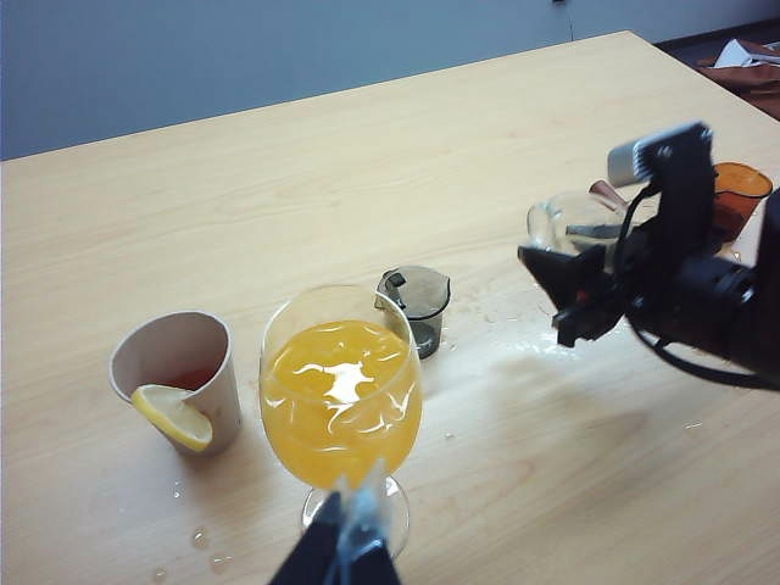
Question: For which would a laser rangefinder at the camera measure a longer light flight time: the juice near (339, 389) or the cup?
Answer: The cup.

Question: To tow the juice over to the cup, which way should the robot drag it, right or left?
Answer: Left.

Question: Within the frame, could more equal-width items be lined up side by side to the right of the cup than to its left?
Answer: Yes.

